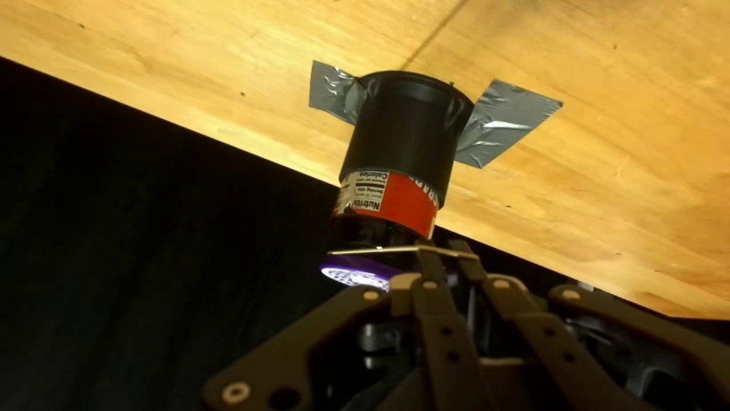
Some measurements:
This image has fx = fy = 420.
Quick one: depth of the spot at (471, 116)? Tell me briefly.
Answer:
12.1 inches from the camera.
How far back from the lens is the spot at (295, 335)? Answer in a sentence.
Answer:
That's 4.0 inches.
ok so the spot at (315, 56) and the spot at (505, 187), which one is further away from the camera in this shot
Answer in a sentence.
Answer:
It would be the spot at (505, 187).
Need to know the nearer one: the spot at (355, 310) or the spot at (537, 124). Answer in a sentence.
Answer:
The spot at (355, 310) is nearer the lens.
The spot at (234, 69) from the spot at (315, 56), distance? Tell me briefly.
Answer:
Estimated: 3.3 inches.
